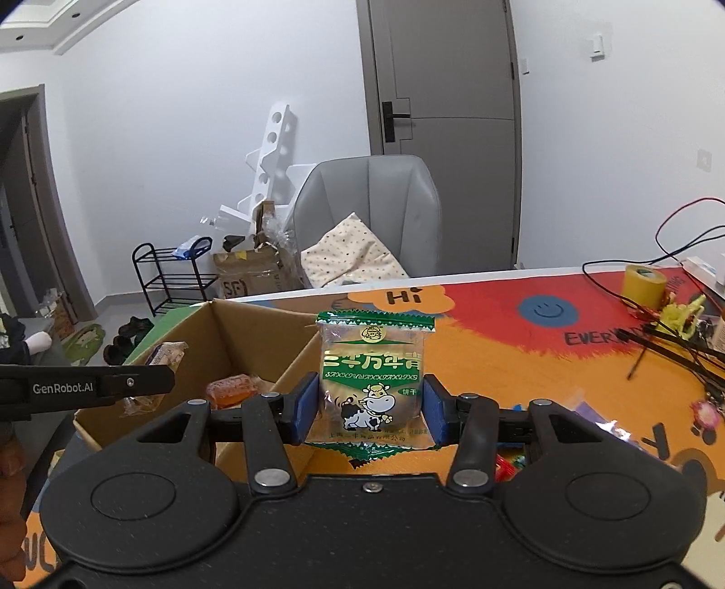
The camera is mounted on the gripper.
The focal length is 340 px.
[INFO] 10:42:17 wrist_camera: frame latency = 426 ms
What depth would a depth sensor at the camera report for pixel (429, 185)? No need to be exact. Reply in plain English.
From the lens, pixel (429, 185) is about 39 in away.
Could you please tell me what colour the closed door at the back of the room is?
Grey
Could you check which is nearer to the camera, the yellow tape roll near (643, 282) or pixel (626, 359)? Reply in plain English.
Of the yellow tape roll near (643, 282) and pixel (626, 359), the camera is closer to pixel (626, 359).
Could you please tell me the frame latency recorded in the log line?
426 ms
Need the farther of the colourful mat near (498, 345) and pixel (361, 37) from the camera. Reply in plain English.
Seen from the camera, of the colourful mat near (498, 345) and pixel (361, 37) the further one is pixel (361, 37).
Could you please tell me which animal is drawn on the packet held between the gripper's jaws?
The packet has a cartoon cow drawn on it.
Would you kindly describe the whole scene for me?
A black gripper is holding a small snack packet above a table with a colourful cartoon-style covering. An open cardboard box with wrapped items inside stands on the left of the table, and a roll of tape and some cables are on the right. Behind the table there are a grey chair with a cushion, a small black rack and a closed door.
